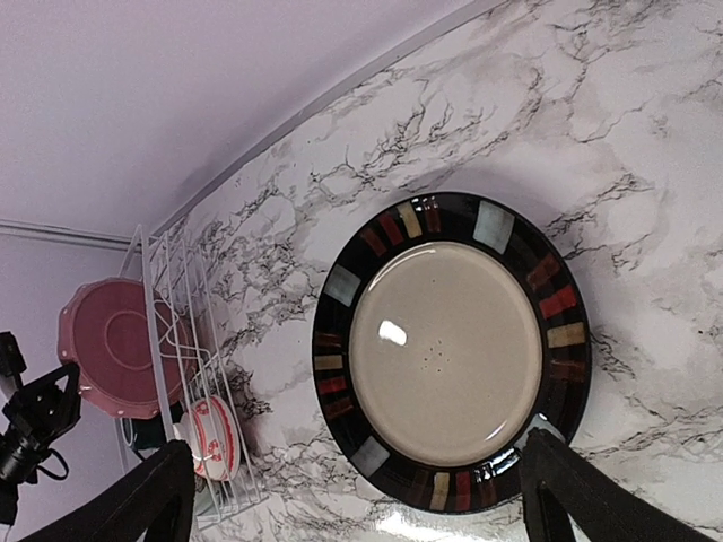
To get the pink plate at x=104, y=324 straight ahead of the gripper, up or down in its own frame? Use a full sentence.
To aim directly at the pink plate at x=104, y=324, the end effector must shift, in its own frame, down.
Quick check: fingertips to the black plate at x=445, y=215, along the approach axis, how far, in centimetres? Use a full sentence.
Only counting the approach direction, the black plate at x=445, y=215 is forward of the fingertip plane by 18.4cm.
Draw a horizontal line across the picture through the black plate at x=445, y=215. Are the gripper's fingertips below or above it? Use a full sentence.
In the picture, the gripper's fingertips are below the black plate at x=445, y=215.
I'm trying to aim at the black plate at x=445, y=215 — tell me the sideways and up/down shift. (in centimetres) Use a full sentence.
The lateral and vertical move bringing the gripper in line with the black plate at x=445, y=215 is 6.1cm right and 0.6cm up.
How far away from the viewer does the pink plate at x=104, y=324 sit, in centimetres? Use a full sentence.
The camera sees the pink plate at x=104, y=324 at a depth of 40.3cm.
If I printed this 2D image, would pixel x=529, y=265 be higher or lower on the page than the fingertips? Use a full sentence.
Pixel x=529, y=265 is higher in the 2D image.
